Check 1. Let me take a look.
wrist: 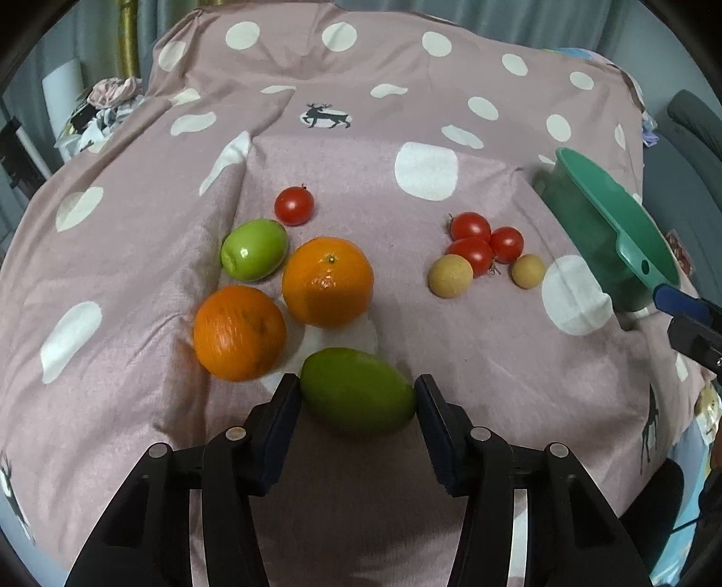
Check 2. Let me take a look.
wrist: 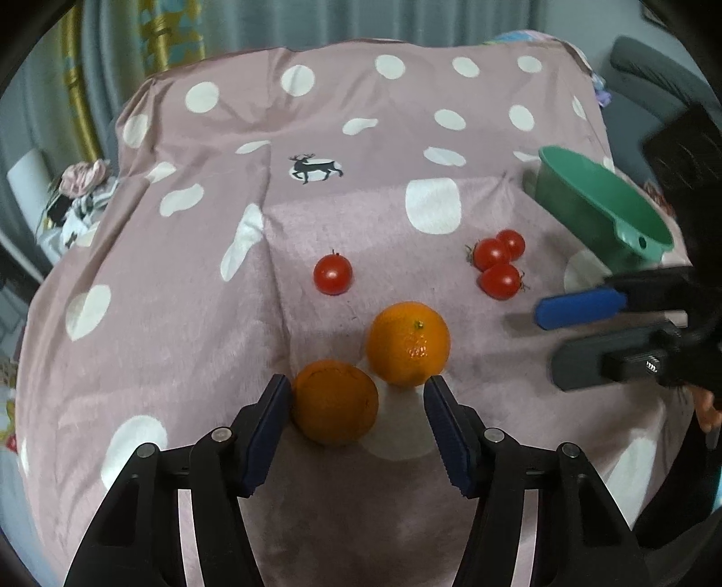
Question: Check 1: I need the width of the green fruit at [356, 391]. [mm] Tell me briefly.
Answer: Measured across, the green fruit at [356, 391] comes to 33 mm.

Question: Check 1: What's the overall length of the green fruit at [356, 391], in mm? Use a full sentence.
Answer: The physical length of the green fruit at [356, 391] comes to roughly 48 mm.

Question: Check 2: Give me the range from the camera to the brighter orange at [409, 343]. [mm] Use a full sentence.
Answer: The distance between the camera and the brighter orange at [409, 343] comes out to 131 mm.

